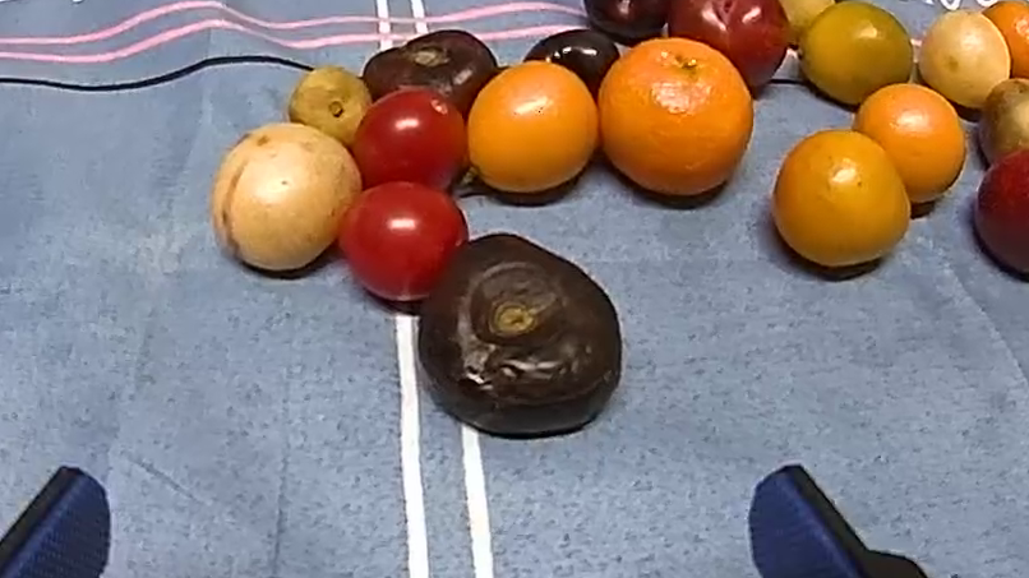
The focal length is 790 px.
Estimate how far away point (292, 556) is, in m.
0.153
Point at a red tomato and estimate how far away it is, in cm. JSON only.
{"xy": [401, 235], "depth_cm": 18.5}
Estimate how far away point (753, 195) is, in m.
0.223
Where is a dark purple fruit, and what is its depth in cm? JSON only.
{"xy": [578, 50], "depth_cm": 23.2}
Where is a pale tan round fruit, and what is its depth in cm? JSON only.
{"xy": [287, 183], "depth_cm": 19.4}
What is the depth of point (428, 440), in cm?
17.1
